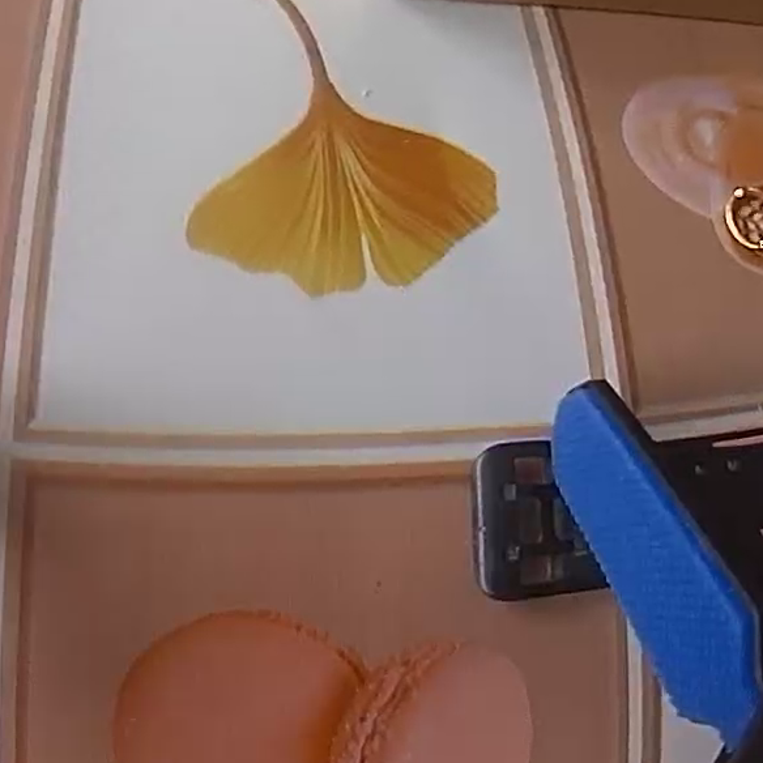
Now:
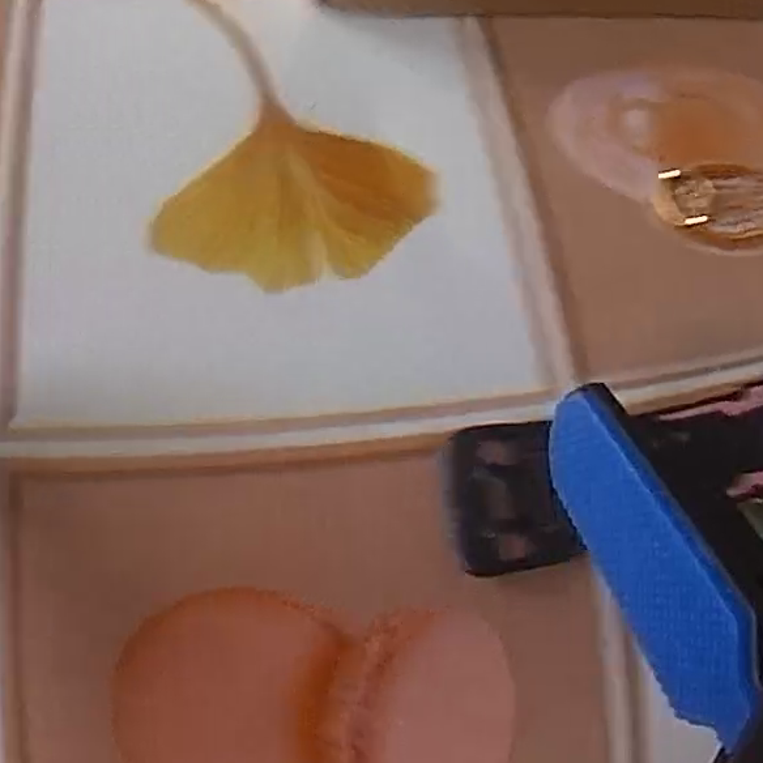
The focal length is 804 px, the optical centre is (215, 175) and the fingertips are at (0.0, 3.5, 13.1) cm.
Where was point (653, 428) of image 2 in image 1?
[702, 452]
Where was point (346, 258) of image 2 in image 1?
[395, 262]
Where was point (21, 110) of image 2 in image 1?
[59, 85]
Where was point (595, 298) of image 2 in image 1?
[651, 319]
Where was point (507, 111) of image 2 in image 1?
[573, 113]
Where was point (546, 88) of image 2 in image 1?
[616, 90]
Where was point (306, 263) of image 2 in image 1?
[351, 266]
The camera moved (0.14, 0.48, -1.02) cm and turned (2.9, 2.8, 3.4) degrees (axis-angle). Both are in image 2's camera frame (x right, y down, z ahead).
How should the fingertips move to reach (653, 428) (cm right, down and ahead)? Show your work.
In image 1: (702, 452)
Lens distortion: too large to triangulate
Estimated depth ≈ 9.0 cm
Right of the camera ≈ 5.7 cm
Down from the camera ≈ 3.3 cm
From the fingertips = (right, down, depth) - fingertips = (5.7, 3.3, 9.0) - (0.0, 3.5, 13.1) = (5.7, -0.2, -4.1) cm
Would the fingertips close on that exact spot? no
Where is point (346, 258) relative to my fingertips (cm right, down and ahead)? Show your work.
In image 1: (395, 262)
Lens distortion: small
With the camera's turn undone = (395, 262) rotated by (-2.9, -2.8, -3.4) degrees = (361, 293)
Disparity in y = 293 - 258 = 35 px
Pixels from centre = 293 - 175 = 118 px
Depth = (focal length * move down - pixels from centre * move ahead) / disparity = (804 * 0.48 - 118 * (-1.02)) / 35 = (385.92 - (-120.36)) / 35 = 506.28 / 35 = 14.5 cm
Right of the camera = (x - centre x) * depth / focal length = (346 - 215) * 14.5 / 804 = 2.4 cm
Down from the camera = (y - centre y) * depth / focal length = (258 - 175) * 14.5 / 804 = 1.5 cm
From the fingertips = (right, down, depth) - fingertips = (2.4, 1.5, 14.5) - (0.0, 3.5, 13.1) = (2.4, -2.0, 1.4) cm
Would the fingertips close on that exact spot? no
